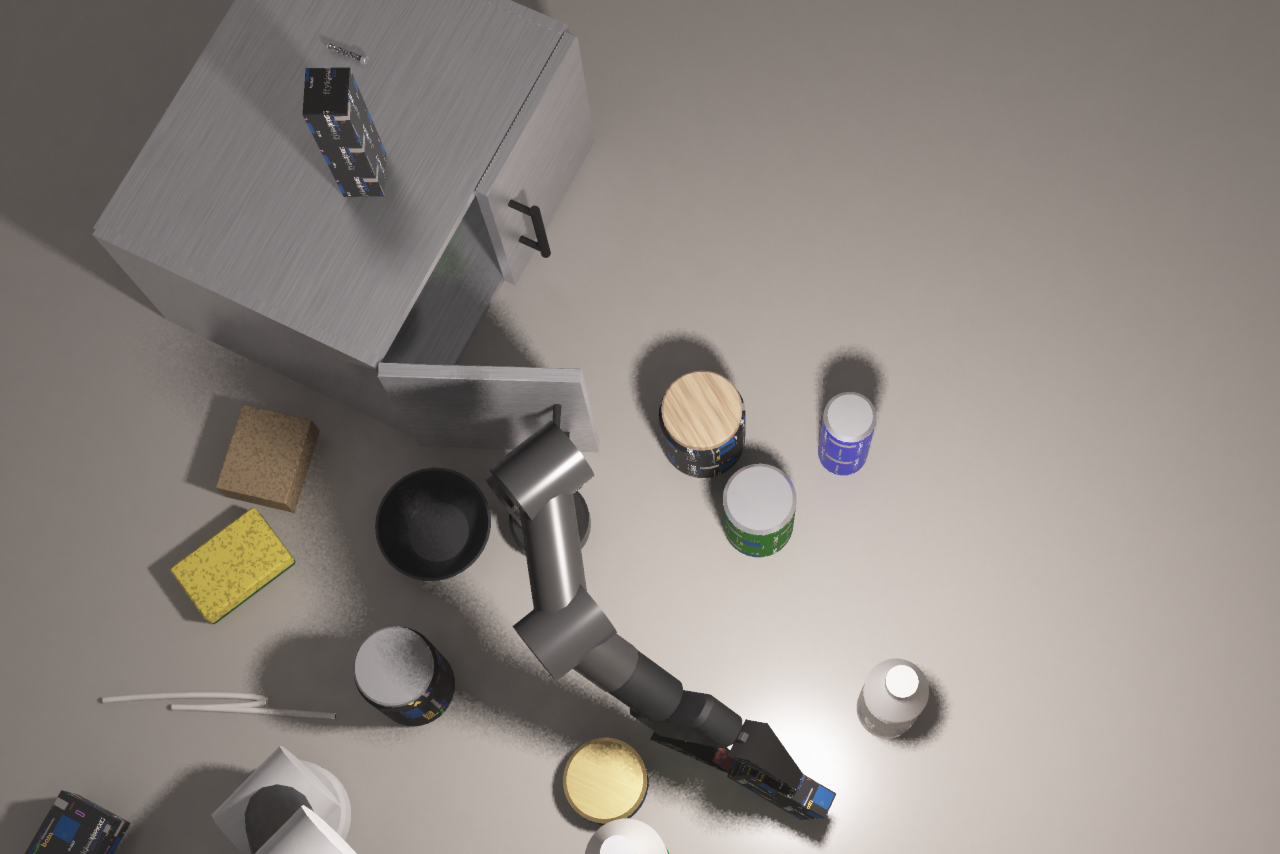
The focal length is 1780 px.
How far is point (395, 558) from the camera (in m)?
1.875
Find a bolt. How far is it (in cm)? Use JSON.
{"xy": [348, 53], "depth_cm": 180.0}
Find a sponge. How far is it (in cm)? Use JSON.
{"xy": [232, 566], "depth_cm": 187.8}
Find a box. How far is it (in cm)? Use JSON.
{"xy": [785, 796], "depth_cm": 170.7}
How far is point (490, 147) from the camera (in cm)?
176.9
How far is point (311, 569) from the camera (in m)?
1.903
